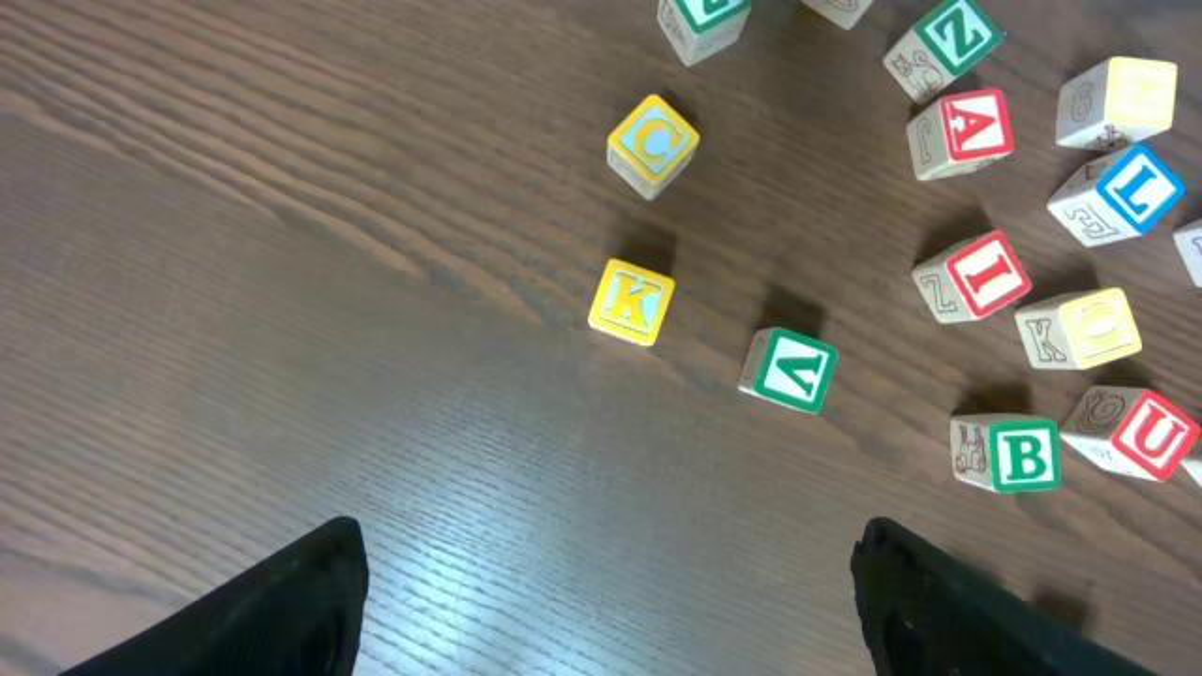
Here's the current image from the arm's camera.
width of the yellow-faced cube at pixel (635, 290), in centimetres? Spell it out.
Three centimetres

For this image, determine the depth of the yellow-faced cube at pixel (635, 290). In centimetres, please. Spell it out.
Twenty-six centimetres

